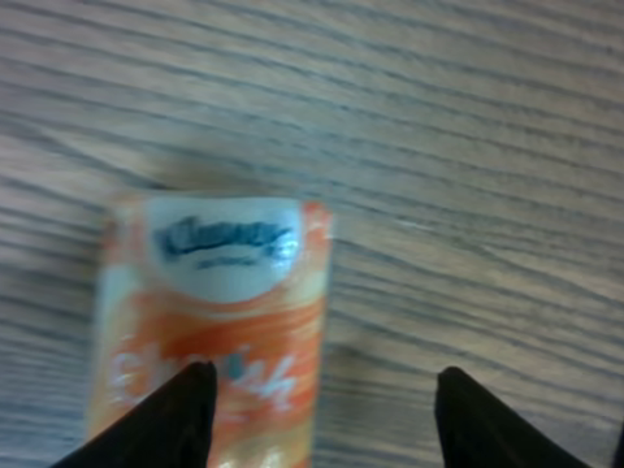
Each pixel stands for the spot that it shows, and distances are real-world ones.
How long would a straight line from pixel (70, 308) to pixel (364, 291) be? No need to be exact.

roughly 83 mm

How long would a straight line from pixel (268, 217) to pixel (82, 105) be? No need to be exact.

roughly 62 mm

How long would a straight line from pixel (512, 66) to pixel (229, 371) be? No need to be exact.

roughly 133 mm

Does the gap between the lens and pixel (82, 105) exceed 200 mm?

Nope

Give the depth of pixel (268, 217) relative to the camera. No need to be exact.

Maybe 101 mm.

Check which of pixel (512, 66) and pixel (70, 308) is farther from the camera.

It's pixel (512, 66).

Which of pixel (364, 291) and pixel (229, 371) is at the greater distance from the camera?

Pixel (364, 291) sits farther back.

